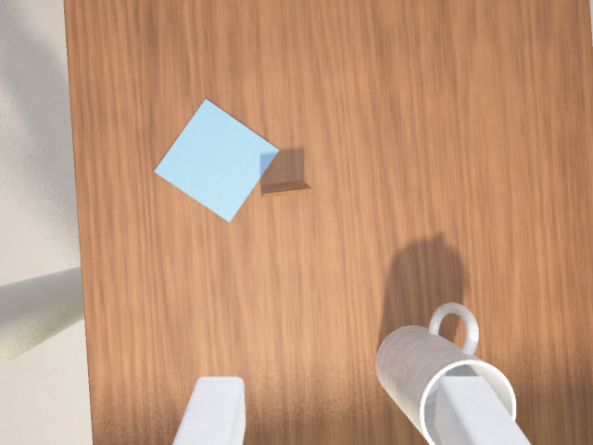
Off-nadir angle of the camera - 6°
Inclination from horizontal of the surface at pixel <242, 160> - 0°
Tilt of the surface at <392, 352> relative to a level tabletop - 90°
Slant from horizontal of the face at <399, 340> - 90°
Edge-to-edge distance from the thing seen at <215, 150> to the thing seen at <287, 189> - 0.4 centimetres
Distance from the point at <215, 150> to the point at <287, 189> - 9.1 centimetres
